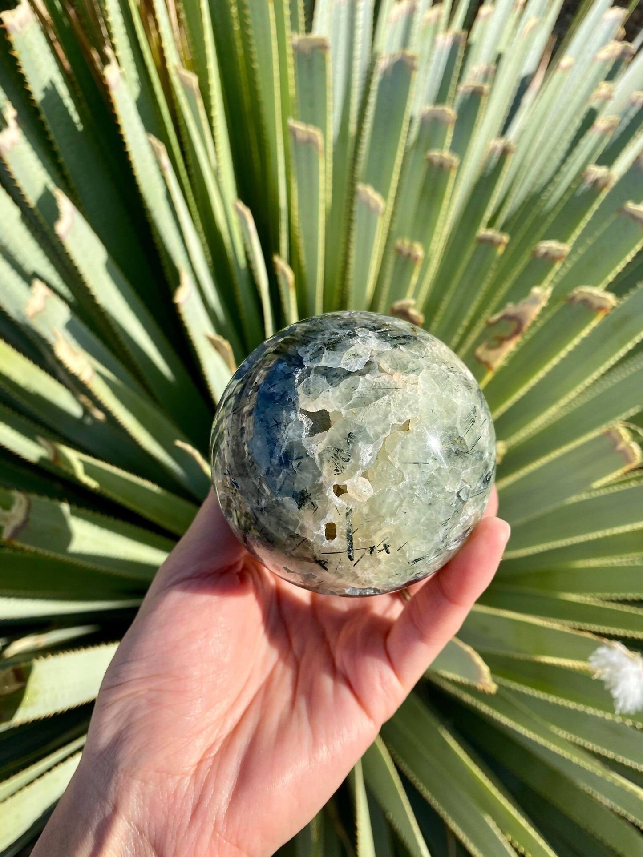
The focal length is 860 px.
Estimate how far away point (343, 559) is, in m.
0.248
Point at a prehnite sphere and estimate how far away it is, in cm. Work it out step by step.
Position in the image: (351, 453)
Opposite edges: (212, 428), (491, 481)
Apparent size = √((491 - 212)² + (481 - 428)²) = 284 px
Real size ≈ 8.2 cm
Distance = focal length × real size / apparent size = 860 × 8.2 / 284 = 24.8 cm
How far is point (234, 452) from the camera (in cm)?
25.5
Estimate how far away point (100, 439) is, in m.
0.345
